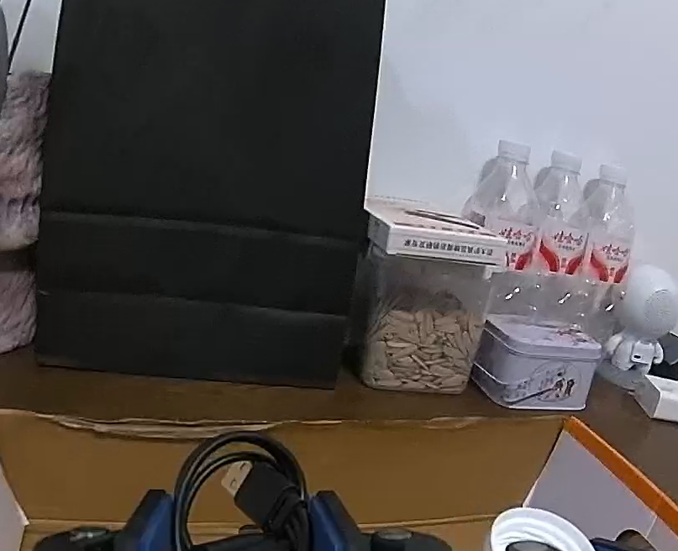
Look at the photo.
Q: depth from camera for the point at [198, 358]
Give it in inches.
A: Around 19.3 in.
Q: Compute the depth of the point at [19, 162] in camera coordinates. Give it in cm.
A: 44.1 cm, roughly.
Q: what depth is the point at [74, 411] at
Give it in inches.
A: The camera is 16.1 in from the point at [74, 411].
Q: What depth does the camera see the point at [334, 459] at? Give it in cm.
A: The camera is 31.3 cm from the point at [334, 459].
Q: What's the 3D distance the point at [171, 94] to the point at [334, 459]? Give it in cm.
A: About 29.8 cm apart.
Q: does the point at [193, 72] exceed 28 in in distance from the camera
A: no
